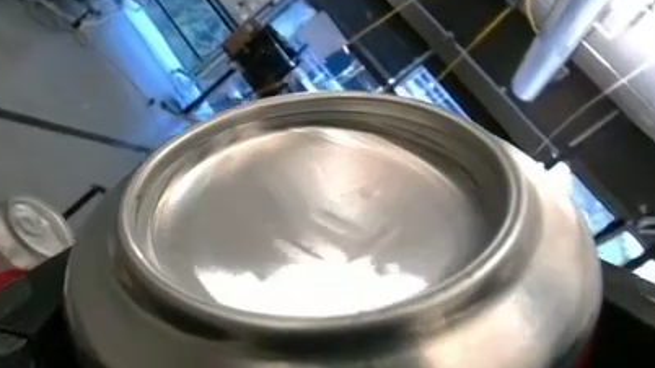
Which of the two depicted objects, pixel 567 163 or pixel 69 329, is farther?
pixel 567 163

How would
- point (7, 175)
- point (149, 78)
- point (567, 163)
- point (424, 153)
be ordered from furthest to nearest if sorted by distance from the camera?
1. point (149, 78)
2. point (567, 163)
3. point (7, 175)
4. point (424, 153)

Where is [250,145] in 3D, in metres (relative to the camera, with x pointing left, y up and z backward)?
(0.014, 0.007, -0.091)

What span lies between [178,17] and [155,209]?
154.72 inches

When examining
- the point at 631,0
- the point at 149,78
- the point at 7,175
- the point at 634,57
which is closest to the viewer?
the point at 7,175

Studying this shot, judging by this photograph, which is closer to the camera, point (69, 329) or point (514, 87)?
point (69, 329)

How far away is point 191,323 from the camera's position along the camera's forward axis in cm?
6.0

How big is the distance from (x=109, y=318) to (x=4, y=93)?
2.763 metres

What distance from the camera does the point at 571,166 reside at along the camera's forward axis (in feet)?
10.939

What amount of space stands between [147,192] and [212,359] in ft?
0.100

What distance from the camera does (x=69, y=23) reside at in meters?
3.477

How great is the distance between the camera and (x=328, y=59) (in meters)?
3.493

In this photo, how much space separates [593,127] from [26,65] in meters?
3.295

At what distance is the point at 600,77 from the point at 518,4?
0.643 meters

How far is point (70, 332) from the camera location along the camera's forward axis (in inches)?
2.52

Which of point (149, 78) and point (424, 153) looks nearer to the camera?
point (424, 153)

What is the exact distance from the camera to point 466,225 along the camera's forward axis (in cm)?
7.7

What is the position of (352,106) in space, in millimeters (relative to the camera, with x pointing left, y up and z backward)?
(-4, 14, -95)

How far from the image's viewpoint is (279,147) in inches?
3.57

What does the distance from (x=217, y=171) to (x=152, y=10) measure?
4.052 m

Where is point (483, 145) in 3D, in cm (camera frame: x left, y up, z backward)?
(-2.4, 0.6, -8.4)

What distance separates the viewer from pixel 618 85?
3189 millimetres

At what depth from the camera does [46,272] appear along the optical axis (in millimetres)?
75
